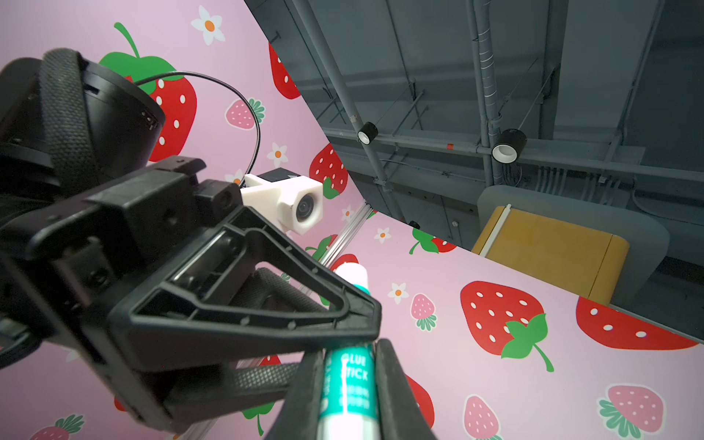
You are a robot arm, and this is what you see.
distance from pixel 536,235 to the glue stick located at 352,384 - 215.9 cm
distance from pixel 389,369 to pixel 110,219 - 9.6 cm
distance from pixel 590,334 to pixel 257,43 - 91.3 cm
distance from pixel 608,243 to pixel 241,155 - 214.3 cm
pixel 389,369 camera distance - 7.8 cm
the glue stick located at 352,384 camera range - 7.4 cm
